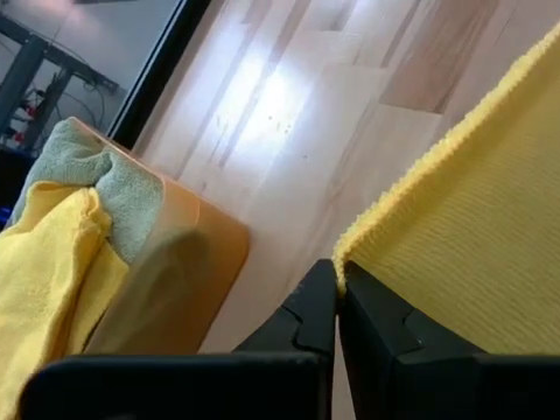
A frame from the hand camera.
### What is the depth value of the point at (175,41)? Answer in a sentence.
From the lens, the point at (175,41) is about 36.7cm away.

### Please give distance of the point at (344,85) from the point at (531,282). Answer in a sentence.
As the crow flies, the point at (344,85) to the point at (531,282) is 15.2cm.

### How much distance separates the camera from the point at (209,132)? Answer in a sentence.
The point at (209,132) is at a depth of 30.0cm.

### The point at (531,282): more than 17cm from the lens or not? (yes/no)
No

